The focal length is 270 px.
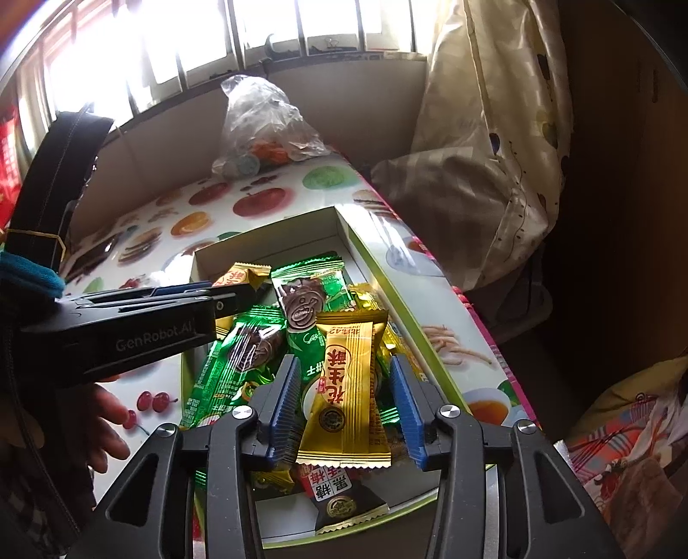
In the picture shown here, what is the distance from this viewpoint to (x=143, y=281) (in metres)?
0.269

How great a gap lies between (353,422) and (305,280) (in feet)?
0.341

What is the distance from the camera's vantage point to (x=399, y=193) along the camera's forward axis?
54.8 cm

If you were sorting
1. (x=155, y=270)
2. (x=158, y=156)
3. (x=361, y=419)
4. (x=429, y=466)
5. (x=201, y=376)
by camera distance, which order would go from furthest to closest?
(x=158, y=156), (x=155, y=270), (x=201, y=376), (x=361, y=419), (x=429, y=466)

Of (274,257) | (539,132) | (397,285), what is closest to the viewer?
(397,285)

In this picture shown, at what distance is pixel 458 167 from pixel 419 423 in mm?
525

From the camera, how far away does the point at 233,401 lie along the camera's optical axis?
4.80 inches

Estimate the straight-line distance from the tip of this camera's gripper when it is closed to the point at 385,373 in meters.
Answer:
0.023

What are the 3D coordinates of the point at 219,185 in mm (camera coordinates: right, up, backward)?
(-241, 210, -446)

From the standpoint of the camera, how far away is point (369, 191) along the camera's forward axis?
13.25 inches

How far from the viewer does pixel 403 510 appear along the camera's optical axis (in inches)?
3.33

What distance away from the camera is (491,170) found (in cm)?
42.7

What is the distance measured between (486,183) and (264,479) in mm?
570

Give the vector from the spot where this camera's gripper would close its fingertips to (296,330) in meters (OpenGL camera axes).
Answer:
(-0.028, 0.014, -0.023)

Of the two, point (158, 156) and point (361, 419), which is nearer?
point (361, 419)

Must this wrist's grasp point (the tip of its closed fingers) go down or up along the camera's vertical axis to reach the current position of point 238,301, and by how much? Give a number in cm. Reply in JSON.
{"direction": "up", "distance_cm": 3.1}

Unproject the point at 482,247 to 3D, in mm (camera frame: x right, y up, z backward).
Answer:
(275, 88, -466)

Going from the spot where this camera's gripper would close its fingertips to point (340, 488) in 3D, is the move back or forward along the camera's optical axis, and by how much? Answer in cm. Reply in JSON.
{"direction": "back", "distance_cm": 2.5}

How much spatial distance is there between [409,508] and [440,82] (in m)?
0.707

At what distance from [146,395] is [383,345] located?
7.79 inches

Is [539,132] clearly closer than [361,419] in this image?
No

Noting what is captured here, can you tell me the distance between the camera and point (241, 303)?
0.158 m

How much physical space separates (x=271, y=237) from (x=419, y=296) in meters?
0.147

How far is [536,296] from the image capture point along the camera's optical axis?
0.522m

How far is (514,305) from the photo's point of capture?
1.737ft

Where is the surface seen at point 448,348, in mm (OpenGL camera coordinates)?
(73, -39, -170)

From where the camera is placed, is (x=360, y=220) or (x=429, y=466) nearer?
(x=429, y=466)
